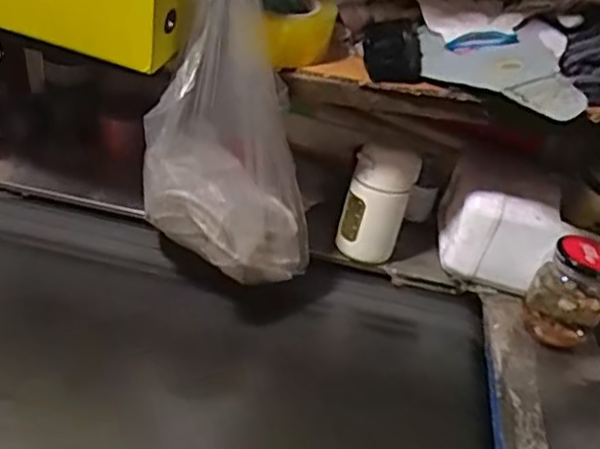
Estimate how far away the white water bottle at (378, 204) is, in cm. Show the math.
Edge pixels: (392, 148), (362, 262)
Physical size ≈ 15.0 cm
Size in the image = √((392 − 362)² + (262 − 148)²) = 118 px
Focal length ≈ 690 px
Depth = focal length × physical size / size in the image = 690 × 15.0 / 118 = 87.7 cm
